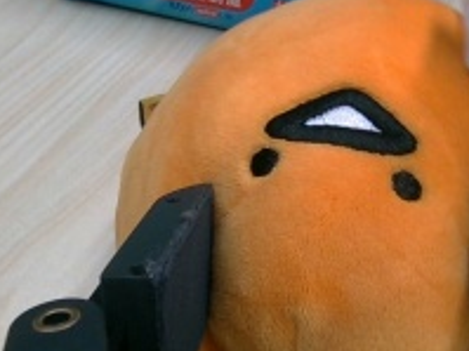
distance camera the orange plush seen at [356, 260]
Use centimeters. 8.4 cm
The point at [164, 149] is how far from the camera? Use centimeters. 11.1 cm
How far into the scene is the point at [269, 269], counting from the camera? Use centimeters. 8.7 cm
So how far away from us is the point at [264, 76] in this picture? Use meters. 0.105 m
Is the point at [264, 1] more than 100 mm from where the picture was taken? yes
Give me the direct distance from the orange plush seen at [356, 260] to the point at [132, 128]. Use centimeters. 17.2 cm
